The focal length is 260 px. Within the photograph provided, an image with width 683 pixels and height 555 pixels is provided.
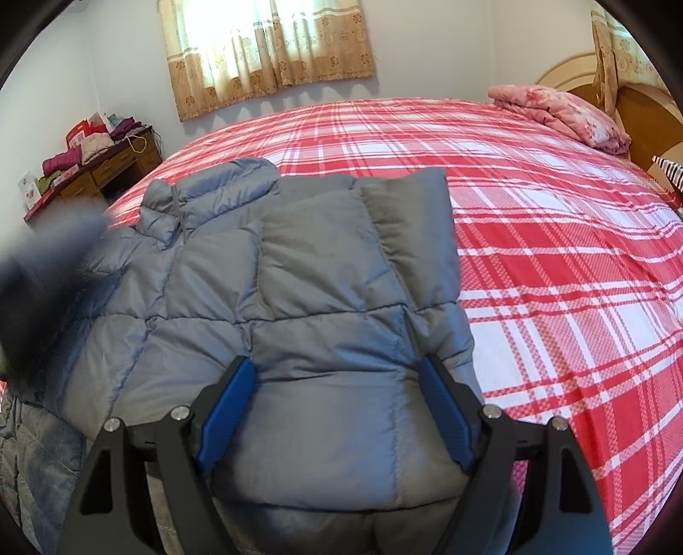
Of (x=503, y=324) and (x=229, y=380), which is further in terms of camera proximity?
(x=503, y=324)

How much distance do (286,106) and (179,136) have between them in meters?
0.95

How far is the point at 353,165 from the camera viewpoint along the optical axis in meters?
0.31

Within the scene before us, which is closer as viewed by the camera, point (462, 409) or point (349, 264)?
point (462, 409)

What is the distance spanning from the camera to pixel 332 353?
111mm

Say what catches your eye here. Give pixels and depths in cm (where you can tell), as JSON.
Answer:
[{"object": "grey quilted puffer jacket", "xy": [325, 273], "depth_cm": 12.6}, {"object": "curtained window", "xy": [265, 47]}, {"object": "red-and-white plaid cover", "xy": [555, 239], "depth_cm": 16.6}]

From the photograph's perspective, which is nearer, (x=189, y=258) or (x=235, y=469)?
(x=235, y=469)

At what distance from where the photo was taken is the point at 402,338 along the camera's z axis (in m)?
0.11

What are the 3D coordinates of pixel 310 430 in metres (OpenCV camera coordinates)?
(-0.009, 0.055, 0.092)

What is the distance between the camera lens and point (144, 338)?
131mm

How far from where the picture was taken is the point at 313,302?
123 mm

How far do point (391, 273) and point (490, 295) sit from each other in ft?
0.24

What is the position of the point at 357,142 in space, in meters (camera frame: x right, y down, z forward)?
(0.038, -0.243, 0.383)

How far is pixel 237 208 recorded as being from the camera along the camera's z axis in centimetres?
23.3

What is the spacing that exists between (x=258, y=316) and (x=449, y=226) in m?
0.11

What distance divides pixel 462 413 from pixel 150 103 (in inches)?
100.72

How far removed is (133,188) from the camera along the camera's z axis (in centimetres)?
54.5

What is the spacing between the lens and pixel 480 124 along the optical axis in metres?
0.46
